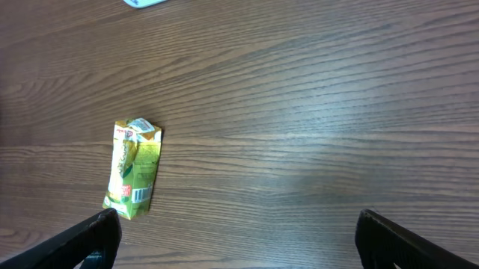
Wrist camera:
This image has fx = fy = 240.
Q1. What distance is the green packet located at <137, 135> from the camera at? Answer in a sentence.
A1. The distance between the lens and the green packet located at <137, 135> is 33.3 centimetres.

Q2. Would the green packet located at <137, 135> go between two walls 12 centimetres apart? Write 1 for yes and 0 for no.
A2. 1

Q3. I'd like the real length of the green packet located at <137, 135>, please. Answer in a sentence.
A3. At its longest, the green packet located at <137, 135> measures roughly 13.9 centimetres.

